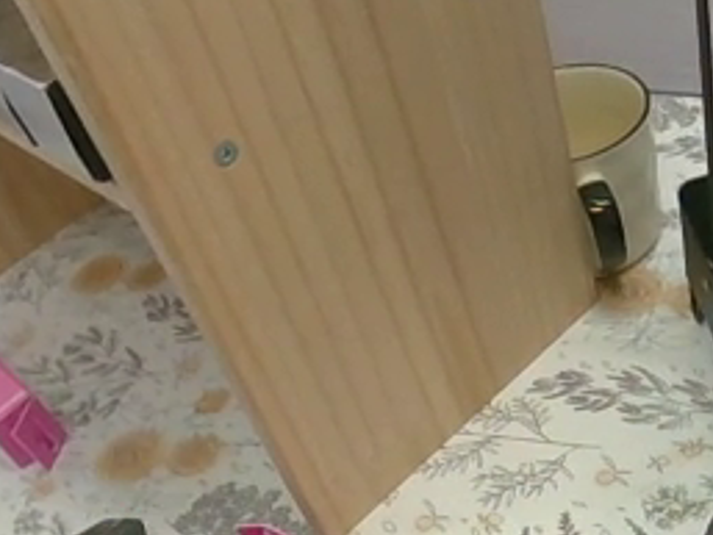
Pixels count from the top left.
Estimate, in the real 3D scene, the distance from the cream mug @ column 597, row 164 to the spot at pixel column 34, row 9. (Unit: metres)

0.293 metres

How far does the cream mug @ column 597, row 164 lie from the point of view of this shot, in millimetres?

542 millimetres

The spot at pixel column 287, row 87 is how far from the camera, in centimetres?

41.2 centimetres

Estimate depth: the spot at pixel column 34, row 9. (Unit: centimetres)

34.5 centimetres

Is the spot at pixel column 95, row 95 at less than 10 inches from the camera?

no

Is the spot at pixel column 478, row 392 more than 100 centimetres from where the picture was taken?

no

